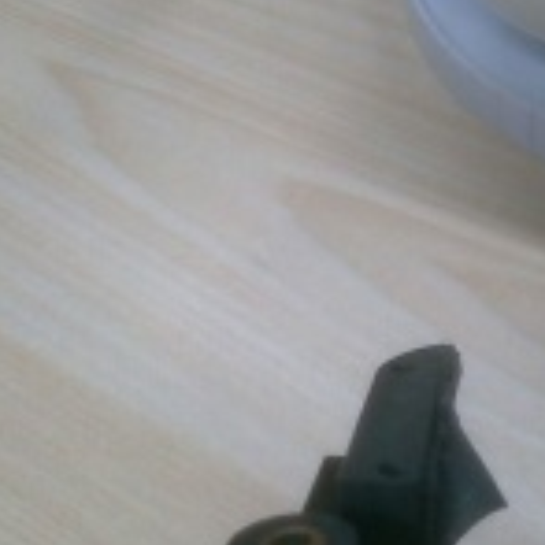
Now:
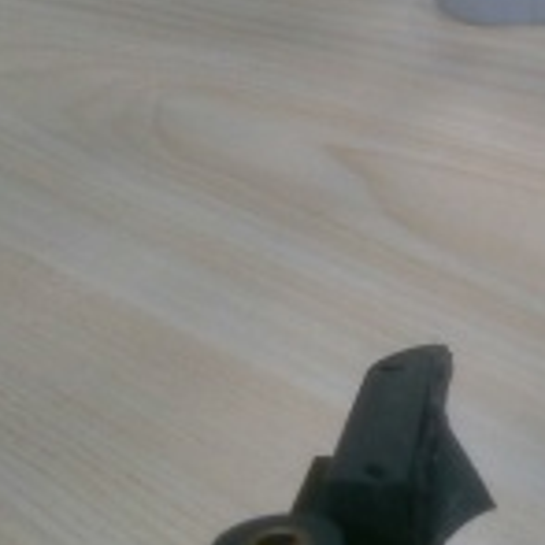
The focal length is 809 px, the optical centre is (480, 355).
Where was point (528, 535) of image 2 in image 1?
[178, 474]
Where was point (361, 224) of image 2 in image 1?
[72, 157]
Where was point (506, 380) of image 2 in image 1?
[181, 327]
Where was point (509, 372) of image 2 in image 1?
[185, 320]
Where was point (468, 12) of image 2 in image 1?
out of view
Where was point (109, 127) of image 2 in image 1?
out of view
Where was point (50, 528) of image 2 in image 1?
out of view
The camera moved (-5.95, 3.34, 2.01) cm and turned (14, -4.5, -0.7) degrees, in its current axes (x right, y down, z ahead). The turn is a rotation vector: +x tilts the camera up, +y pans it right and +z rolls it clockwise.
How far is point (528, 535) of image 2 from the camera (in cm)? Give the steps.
In image 1: (178, 474)
Lens distortion: small
With the camera's turn undone = (178, 474) rotated by (-14, 4.5, 0.7) degrees = (228, 678)
Parallax in x = 228 − 528 = -300 px
Pixels from centre = 228 − 480 = -252 px
Depth = (focal length × move right − pixels from centre × move ahead) ÷ parallax = (809 × (-5.95) − (-252) × 2.01) ÷ (-300) = (-4813.55 − (-506.52)) ÷ (-300) = -4307.03 ÷ (-300) = 14.4 cm
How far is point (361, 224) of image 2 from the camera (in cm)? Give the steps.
In image 1: (72, 157)
Lens distortion: small
With the camera's turn undone = (72, 157) rotated by (-14, 4.5, 0.7) degrees = (160, 358)
Parallax in x = 160 − 361 = -201 px
Pixels from centre = 160 − 480 = -320 px
Depth = (focal length × move right − pixels from centre × move ahead) ÷ parallax = (809 × (-5.95) − (-320) × 2.01) ÷ (-201) = (-4813.55 − (-643.2)) ÷ (-201) = -4170.35 ÷ (-201) = 20.7 cm
